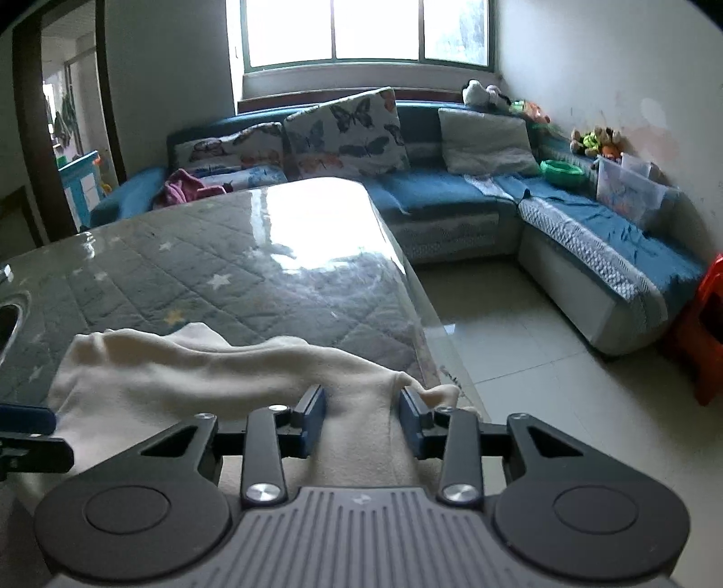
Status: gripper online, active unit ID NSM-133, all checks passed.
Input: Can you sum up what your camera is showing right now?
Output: My black gripper is at a piece of cream cloth on a table with a shiny quilted cover, in a living room with a blue corner sofa below a window.
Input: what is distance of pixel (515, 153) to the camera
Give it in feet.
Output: It's about 5 ft away.
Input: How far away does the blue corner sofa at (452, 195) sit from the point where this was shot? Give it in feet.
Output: Around 4 ft.
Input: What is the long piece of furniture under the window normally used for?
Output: It is normally used for sitting or lounging on.
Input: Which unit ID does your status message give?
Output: The status message gives the unit ID NSM-133.
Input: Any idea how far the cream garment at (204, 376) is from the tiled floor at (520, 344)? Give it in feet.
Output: About 4 ft apart.
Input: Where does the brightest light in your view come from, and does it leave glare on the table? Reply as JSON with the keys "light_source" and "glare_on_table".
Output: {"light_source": "window", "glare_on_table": true}
